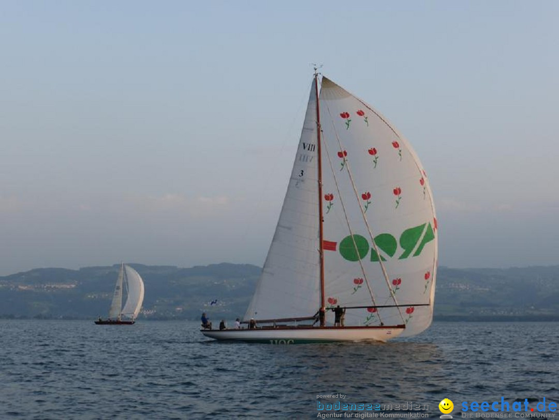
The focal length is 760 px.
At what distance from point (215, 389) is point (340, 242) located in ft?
59.5

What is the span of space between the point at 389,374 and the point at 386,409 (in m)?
9.18

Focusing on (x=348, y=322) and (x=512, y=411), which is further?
(x=348, y=322)

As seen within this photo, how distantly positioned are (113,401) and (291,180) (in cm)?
2339

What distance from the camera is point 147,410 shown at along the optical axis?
26.4 meters

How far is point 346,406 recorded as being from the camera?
26.5m

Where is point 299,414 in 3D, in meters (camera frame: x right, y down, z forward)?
(0.68, 6.80, 25.45)

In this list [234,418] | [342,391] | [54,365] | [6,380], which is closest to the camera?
[234,418]

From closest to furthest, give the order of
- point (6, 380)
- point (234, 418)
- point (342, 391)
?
point (234, 418) → point (342, 391) → point (6, 380)

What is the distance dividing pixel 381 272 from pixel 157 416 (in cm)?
2466

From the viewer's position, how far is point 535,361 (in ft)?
154

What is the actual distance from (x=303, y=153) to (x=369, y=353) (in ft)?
44.9

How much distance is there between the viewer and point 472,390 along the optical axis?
31078mm

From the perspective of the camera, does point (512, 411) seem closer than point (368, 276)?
Yes

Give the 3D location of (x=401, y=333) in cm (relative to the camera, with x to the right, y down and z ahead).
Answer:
(758, 764, 4738)

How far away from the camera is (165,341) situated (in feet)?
244

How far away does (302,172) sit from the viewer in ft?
160

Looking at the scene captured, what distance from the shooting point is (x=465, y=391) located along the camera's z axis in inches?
1200

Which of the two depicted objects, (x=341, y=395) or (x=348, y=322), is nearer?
(x=341, y=395)

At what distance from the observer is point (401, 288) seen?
155 ft

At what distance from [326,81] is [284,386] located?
23372mm

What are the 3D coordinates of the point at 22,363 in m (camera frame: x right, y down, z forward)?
(-15.22, 9.09, 45.12)

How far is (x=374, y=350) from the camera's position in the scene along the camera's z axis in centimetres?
4488
